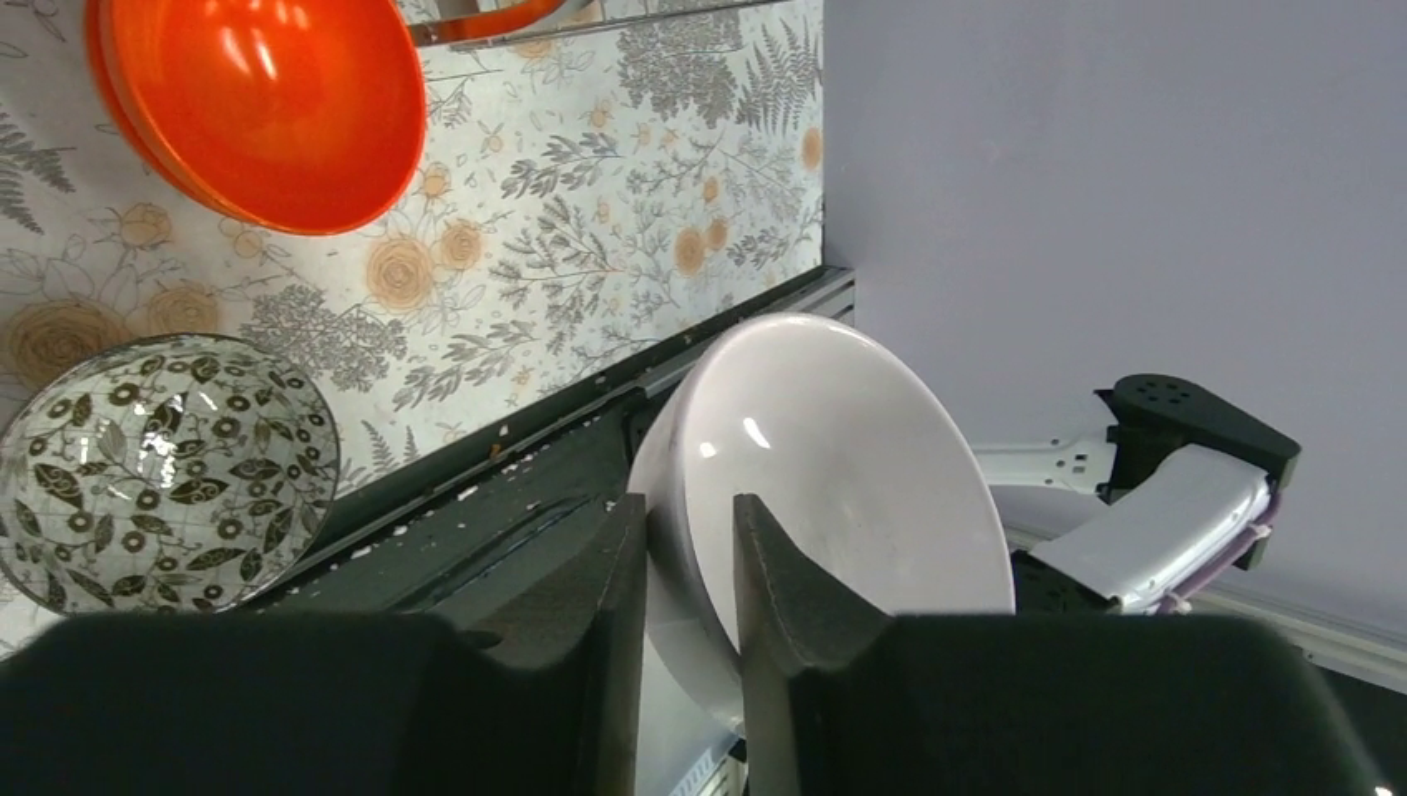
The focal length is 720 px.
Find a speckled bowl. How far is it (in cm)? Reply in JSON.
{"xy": [168, 451], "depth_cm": 30.9}
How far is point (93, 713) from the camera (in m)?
0.031
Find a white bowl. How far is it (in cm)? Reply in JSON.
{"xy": [803, 423], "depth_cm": 20.2}
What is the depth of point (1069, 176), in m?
0.679
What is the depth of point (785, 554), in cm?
10.3
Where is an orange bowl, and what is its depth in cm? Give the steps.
Location: (266, 87)
Opposite edges: (126, 117), (425, 117)
Apparent size = 425 - 126 = 299 px
True size: about 10.7 cm
Depth = focal length * true size / apparent size = 720 * 10.7 / 299 = 25.8 cm
